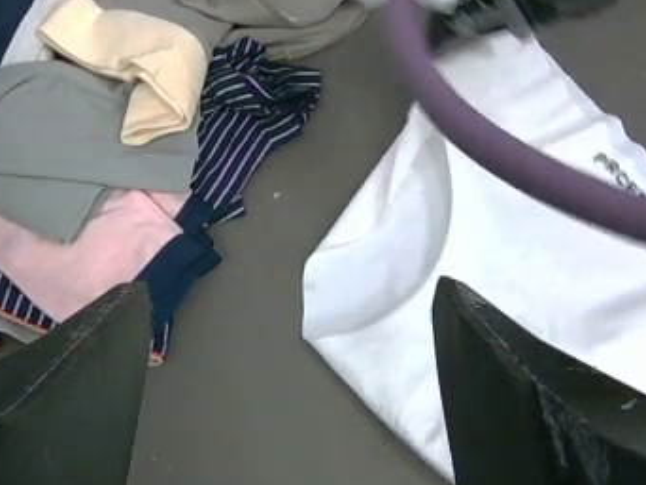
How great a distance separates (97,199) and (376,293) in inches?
5.96

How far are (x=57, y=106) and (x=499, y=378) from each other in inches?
12.94

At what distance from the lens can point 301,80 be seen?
1.374 feet

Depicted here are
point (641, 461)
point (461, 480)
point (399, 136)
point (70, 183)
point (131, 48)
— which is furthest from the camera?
point (399, 136)

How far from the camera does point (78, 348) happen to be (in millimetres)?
104

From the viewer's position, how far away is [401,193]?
41.6 cm

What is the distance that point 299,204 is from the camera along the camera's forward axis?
1.334 ft

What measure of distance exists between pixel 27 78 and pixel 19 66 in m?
0.01

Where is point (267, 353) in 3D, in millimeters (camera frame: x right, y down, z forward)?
(-29, 56, 375)

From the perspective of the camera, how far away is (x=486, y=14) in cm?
28.4

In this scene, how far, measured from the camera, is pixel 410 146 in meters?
0.43

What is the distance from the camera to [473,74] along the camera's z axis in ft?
1.47

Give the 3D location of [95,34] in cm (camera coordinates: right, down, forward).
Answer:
(-12.6, -11.5, 39.6)

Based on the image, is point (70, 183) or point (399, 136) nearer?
point (70, 183)

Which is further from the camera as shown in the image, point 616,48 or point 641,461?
point 616,48

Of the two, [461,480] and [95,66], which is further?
[95,66]

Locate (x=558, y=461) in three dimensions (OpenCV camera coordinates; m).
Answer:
(0.025, 0.023, 0.081)

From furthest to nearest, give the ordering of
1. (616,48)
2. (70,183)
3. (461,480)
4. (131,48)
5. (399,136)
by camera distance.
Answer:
(616,48) > (399,136) > (131,48) > (70,183) > (461,480)

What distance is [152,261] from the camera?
0.35 m

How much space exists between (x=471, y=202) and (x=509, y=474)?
32.9 centimetres

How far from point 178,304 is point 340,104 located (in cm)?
15.6

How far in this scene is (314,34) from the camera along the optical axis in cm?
43.5

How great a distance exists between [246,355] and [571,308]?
17.4 cm
